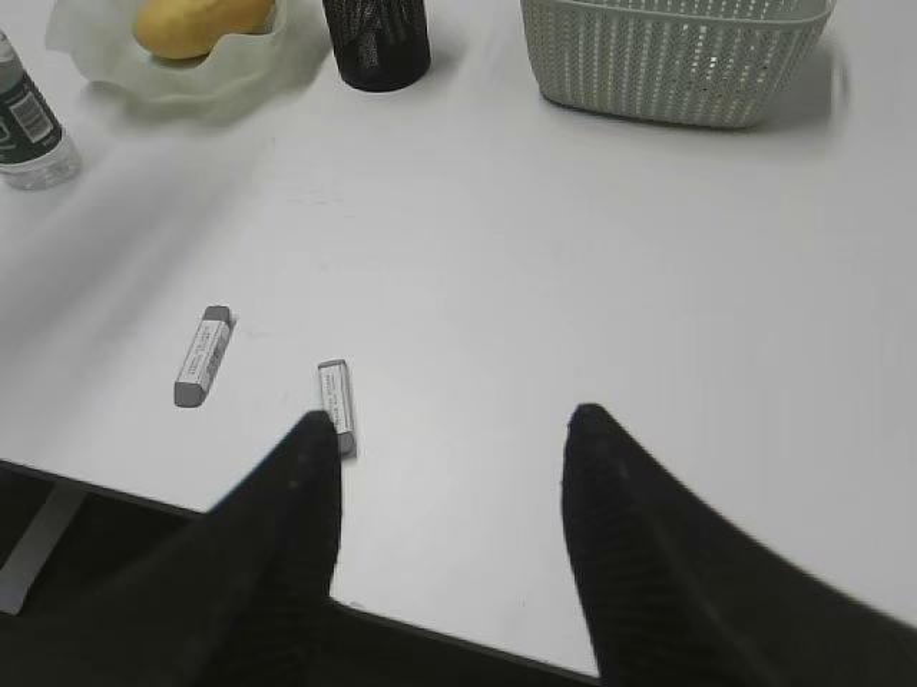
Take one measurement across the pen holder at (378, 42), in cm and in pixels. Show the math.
Actual size: about 7.4 cm
Opposite edges: (333, 46), (429, 46)
Apparent size = 429 - 333 = 96 px
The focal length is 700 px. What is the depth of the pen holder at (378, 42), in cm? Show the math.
Distance from the camera = focal length * actual size / apparent size = 700 * 7.4 / 96 = 54.0 cm
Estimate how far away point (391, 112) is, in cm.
53.9
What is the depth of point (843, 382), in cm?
37.2
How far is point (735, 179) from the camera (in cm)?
46.9
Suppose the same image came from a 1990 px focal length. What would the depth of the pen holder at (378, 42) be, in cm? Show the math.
Distance from the camera = focal length * actual size / apparent size = 1990 * 7.4 / 96 = 153.4 cm
